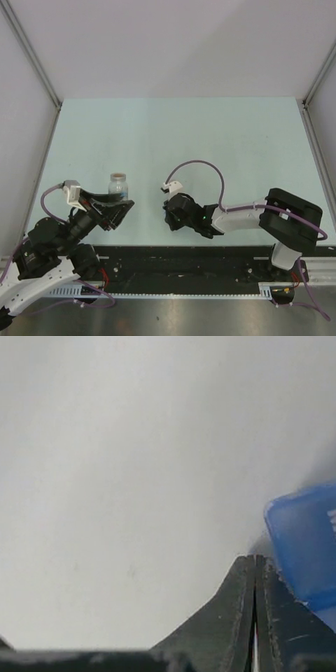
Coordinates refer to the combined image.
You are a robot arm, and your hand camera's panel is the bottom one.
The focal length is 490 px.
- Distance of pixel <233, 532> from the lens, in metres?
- approximately 0.159 metres
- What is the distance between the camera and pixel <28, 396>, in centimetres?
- approximately 19.4 centimetres
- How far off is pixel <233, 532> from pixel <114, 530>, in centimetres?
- approximately 4.5 centimetres
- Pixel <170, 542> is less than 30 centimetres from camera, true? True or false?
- true
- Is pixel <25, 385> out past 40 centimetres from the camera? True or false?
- false
